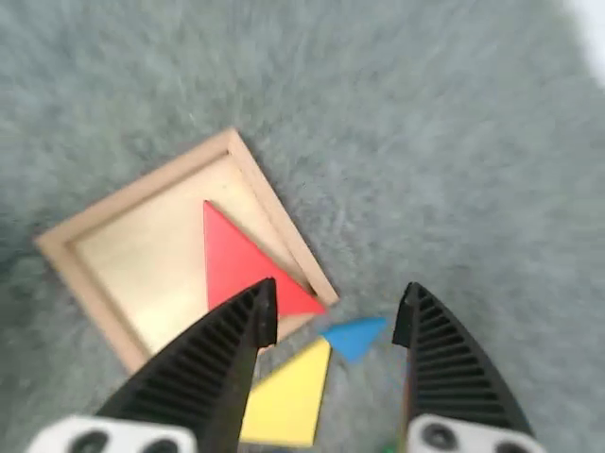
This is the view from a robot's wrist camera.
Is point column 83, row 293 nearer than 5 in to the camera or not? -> No
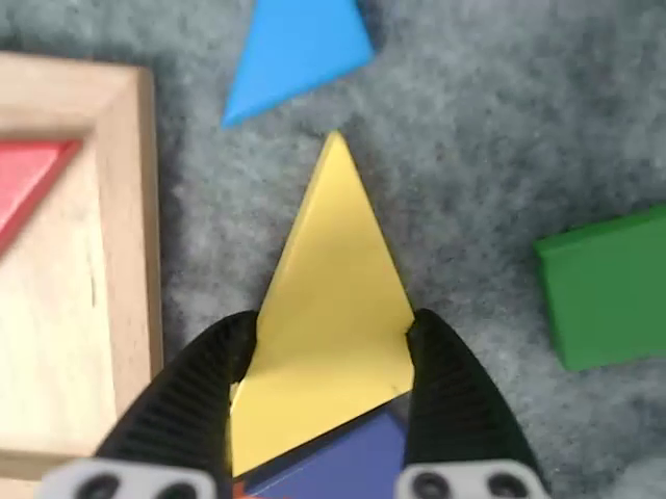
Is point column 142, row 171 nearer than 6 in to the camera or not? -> Yes
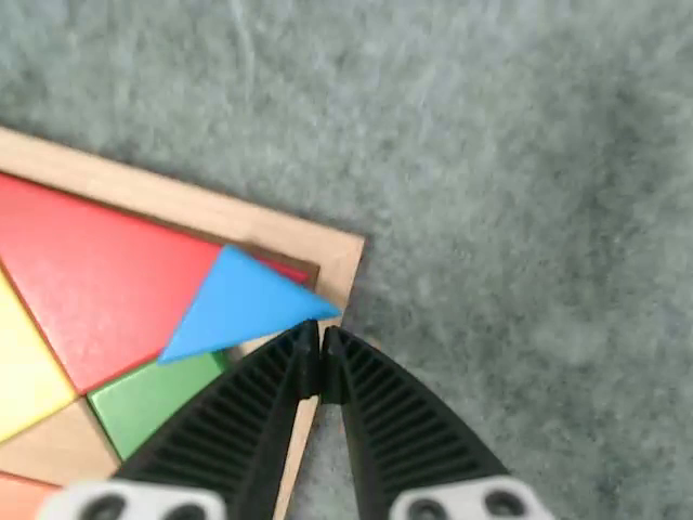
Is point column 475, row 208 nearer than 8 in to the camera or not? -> Yes
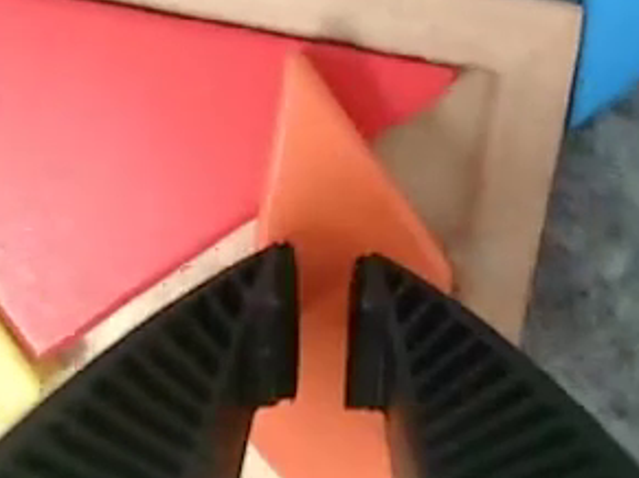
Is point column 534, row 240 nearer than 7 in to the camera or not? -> Yes
